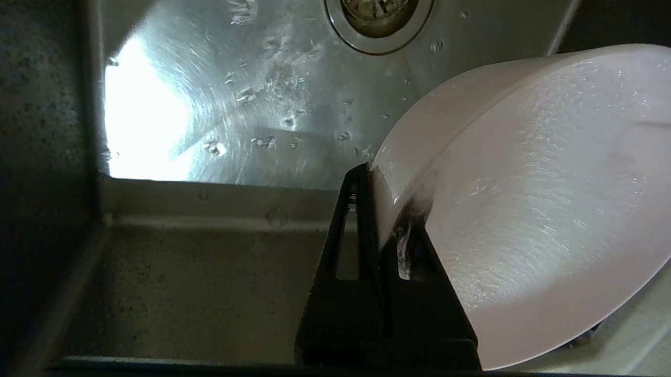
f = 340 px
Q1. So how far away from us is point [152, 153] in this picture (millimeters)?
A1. About 329 mm.

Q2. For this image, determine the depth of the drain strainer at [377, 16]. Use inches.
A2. I'd estimate 13.3 in.

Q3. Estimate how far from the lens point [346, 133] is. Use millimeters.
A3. I'd estimate 382 mm.

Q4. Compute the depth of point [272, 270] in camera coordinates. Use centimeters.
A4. It's about 34.0 cm away.

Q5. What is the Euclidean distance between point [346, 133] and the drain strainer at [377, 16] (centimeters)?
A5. I get 12.2 cm.

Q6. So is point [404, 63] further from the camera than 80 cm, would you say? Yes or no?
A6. No

